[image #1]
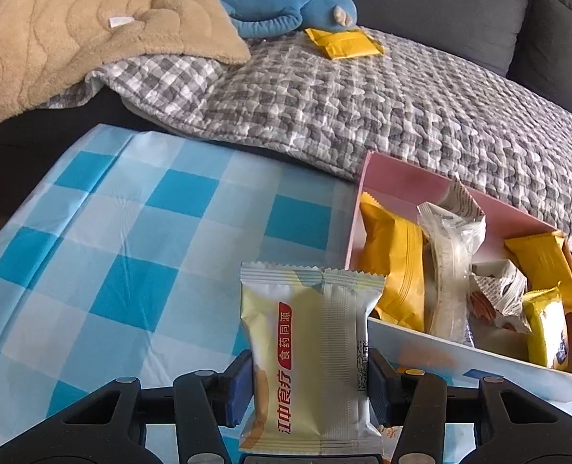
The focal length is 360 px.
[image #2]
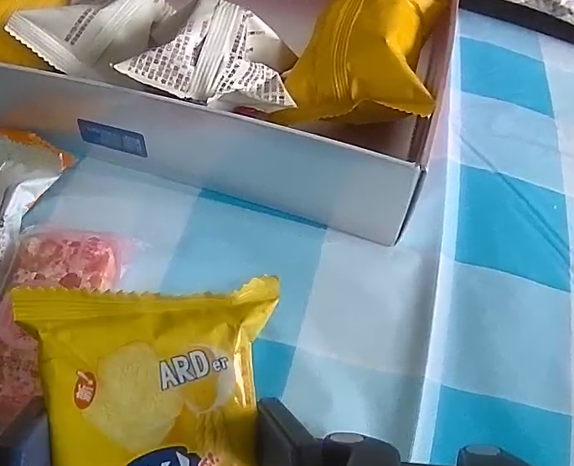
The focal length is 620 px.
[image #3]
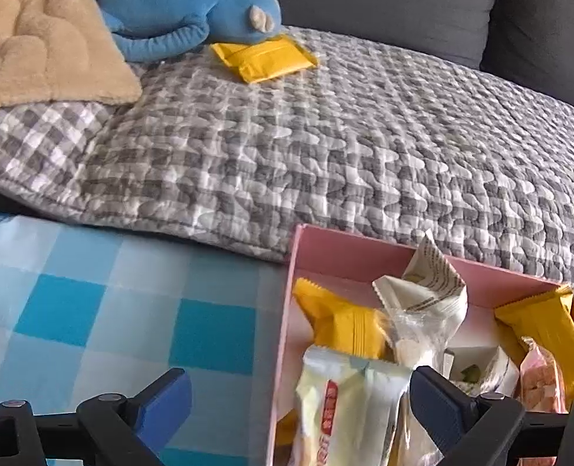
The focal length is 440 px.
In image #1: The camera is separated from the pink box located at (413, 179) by 35.3 centimeters.
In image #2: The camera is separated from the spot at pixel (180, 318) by 13.2 centimeters.
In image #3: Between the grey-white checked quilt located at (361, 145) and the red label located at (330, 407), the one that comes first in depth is the red label.
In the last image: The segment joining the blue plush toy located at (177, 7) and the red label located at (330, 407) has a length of 52.4 centimeters.
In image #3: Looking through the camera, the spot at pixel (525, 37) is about 73.0 centimeters away.
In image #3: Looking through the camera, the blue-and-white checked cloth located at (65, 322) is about 26.9 centimeters away.
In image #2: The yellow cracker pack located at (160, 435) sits 12.4 centimeters from the camera.
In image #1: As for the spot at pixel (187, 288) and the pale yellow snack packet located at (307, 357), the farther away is the spot at pixel (187, 288).
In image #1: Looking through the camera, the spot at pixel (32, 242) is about 25.9 centimeters away.
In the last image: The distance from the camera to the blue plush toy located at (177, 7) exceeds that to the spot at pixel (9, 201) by 18.4 centimeters.
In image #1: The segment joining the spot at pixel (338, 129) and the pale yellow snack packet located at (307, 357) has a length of 29.7 centimeters.
